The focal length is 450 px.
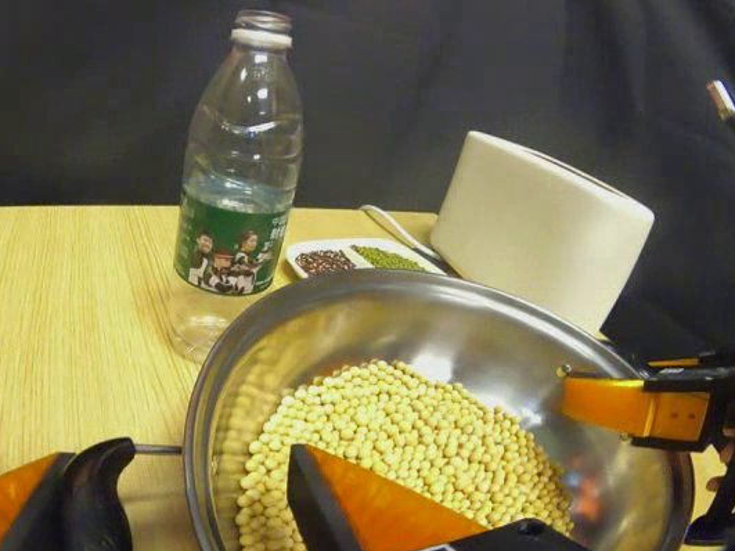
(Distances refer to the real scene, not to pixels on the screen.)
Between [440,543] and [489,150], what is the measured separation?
0.42 meters

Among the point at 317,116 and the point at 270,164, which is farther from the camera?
the point at 317,116

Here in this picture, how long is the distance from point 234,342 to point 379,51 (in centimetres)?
53.0

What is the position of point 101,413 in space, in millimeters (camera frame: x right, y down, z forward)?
(-133, 87, 193)

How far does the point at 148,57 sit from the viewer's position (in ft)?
1.26

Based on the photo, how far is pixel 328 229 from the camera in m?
0.51

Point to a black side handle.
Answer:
[105, 539]

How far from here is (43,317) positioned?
9.22 inches

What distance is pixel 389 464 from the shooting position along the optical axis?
0.22m

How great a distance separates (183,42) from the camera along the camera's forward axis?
39.6cm

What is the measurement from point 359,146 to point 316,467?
1.878 feet

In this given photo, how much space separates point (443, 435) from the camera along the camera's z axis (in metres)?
0.25

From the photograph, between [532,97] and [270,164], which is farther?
[532,97]

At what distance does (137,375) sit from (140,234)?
0.687ft

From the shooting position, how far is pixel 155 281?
31.9 cm

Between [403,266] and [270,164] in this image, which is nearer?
[270,164]

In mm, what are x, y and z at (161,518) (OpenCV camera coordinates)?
(-79, 129, 159)

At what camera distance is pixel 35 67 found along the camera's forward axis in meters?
0.31
